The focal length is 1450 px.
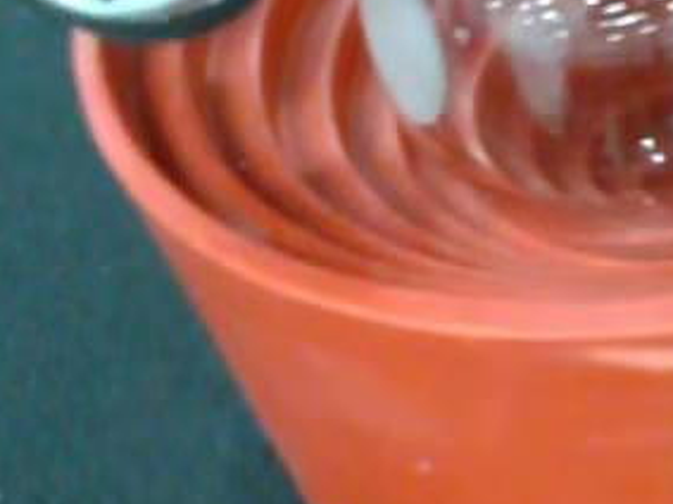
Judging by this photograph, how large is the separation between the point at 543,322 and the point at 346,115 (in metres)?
0.044

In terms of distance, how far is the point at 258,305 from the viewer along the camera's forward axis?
0.329 ft

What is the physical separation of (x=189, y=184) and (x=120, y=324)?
2.42 inches

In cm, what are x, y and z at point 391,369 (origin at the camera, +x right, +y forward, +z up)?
(0.4, 9.6, -0.8)

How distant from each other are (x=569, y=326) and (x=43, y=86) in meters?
0.138

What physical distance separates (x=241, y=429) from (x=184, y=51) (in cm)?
4.7

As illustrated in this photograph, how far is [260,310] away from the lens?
3.98 inches

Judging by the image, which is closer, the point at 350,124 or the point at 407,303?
the point at 407,303

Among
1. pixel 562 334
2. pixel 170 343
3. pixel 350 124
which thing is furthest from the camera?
pixel 170 343

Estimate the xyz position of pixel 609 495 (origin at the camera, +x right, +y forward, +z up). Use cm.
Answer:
(1.9, 9.8, -1.7)

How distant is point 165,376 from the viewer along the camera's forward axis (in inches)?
6.45

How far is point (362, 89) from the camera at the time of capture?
129 millimetres

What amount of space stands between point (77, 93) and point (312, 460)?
0.102 meters

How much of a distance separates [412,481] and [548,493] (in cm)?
1.1

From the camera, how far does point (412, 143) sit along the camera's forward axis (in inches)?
4.91

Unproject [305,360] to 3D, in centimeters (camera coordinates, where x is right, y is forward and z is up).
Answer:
(-0.2, 10.2, -0.8)

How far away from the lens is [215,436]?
0.156 m

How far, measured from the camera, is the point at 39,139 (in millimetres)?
201

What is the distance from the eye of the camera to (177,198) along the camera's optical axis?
4.16 inches

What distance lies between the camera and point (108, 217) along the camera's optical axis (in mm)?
186

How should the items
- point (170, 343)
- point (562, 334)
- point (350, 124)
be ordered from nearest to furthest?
point (562, 334), point (350, 124), point (170, 343)
